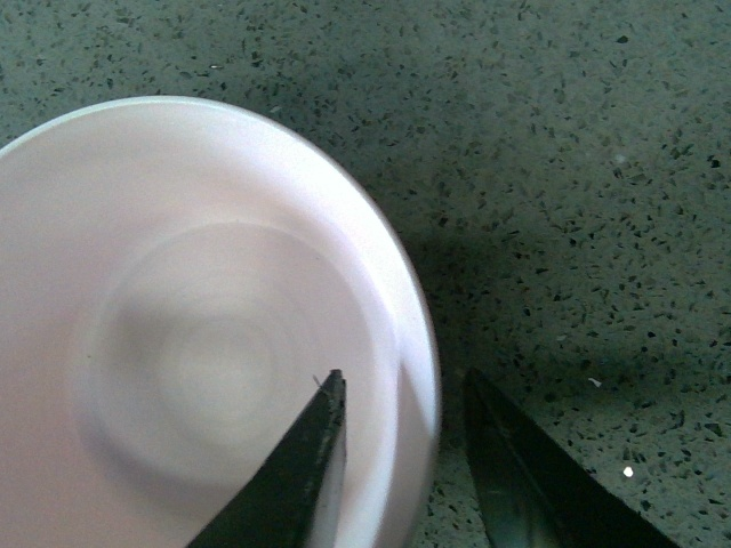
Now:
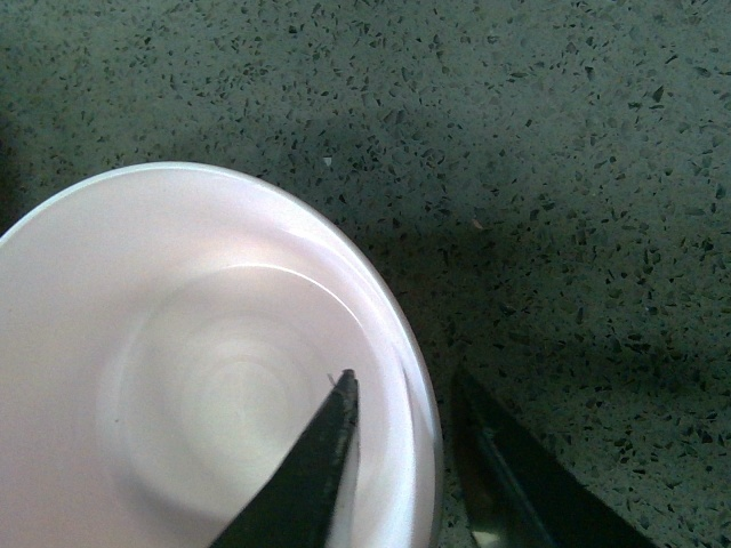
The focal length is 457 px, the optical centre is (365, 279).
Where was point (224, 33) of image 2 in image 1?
out of view
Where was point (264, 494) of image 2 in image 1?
on the gripper
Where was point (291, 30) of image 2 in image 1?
out of view
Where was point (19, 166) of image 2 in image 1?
out of view
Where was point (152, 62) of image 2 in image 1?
out of view
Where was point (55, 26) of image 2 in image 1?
out of view
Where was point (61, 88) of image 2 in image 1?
out of view
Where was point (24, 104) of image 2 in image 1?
out of view
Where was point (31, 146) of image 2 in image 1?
out of view
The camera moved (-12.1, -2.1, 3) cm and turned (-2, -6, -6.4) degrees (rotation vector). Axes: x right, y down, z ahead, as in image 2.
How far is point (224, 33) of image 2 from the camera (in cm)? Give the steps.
Match in image 1: out of view, so can't triangulate
Depth ≈ 14.9 cm
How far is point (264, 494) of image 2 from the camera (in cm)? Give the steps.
Match in image 1: it moves with the camera, so can't triangulate
Depth ≈ 6.4 cm
